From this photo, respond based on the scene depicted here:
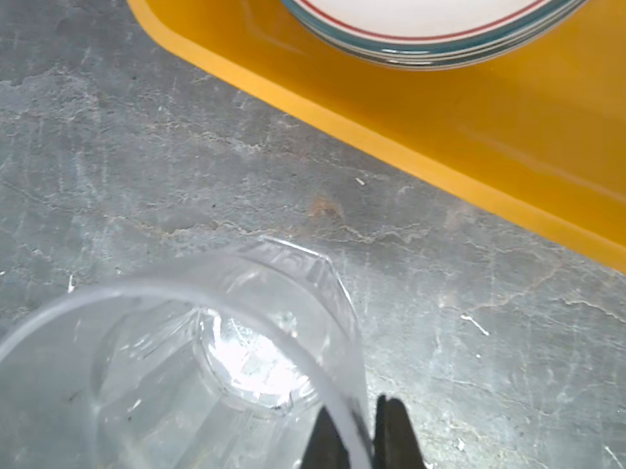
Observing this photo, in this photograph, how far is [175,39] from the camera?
0.613ft

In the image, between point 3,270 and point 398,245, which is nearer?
point 398,245

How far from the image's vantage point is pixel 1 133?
0.326m

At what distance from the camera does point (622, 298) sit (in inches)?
7.84

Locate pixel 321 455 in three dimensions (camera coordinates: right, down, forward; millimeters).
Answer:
(2, 35, 81)

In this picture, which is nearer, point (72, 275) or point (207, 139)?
point (207, 139)

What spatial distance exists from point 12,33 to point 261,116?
20.2 centimetres

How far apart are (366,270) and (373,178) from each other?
0.047 m

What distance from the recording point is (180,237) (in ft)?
0.924

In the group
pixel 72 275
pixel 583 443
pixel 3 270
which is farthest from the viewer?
pixel 3 270

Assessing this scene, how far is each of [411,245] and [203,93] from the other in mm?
152

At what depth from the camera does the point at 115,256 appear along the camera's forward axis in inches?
11.81

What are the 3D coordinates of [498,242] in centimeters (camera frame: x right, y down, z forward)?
(9.4, 0.3, 21.6)

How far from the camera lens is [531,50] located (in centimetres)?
19.6

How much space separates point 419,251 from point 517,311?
2.19 inches

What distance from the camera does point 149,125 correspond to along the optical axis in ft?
0.928

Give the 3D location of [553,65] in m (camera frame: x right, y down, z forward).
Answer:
(0.116, -0.077, 0.194)

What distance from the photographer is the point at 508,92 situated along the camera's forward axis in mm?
202

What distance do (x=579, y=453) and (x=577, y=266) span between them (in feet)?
0.275

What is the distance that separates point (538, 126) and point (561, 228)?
0.079 metres

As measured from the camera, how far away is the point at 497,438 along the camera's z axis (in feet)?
0.744

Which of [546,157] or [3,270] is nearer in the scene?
[546,157]

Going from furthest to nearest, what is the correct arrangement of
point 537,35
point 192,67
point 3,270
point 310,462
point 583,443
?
1. point 3,270
2. point 192,67
3. point 583,443
4. point 537,35
5. point 310,462
